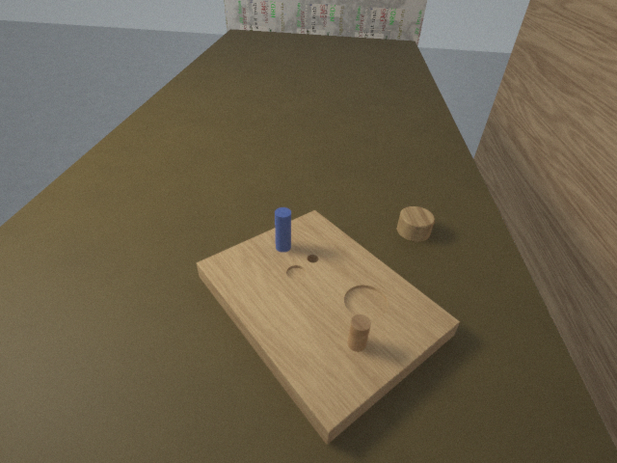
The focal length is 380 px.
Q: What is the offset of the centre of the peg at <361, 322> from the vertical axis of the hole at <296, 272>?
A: 3.5 in
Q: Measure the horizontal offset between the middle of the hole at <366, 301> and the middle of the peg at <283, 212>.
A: 3.9 in
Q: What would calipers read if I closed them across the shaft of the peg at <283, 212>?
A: 0.6 in
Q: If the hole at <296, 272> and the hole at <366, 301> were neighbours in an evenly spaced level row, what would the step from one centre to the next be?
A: 2.7 in
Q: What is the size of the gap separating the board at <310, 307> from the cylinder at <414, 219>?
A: 2.5 in
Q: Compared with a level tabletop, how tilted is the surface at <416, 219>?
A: 0 degrees
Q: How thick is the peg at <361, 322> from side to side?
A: 0.6 in
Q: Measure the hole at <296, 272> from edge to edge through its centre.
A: 0.7 in
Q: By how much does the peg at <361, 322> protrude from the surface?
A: 1.1 in
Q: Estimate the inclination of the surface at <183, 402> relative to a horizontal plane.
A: 0 degrees
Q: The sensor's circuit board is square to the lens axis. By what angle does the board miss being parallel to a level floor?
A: 50 degrees
